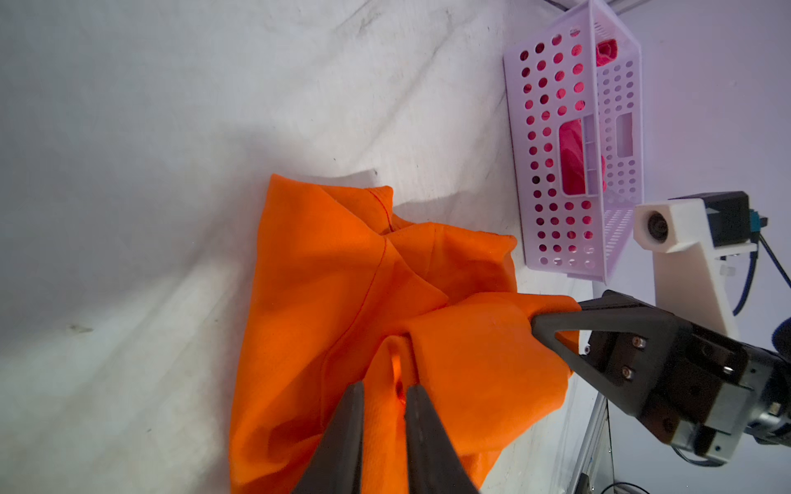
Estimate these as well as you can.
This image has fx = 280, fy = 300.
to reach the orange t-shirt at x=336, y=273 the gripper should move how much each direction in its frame Left: 28 mm, up: 8 mm, forward: 62 mm.
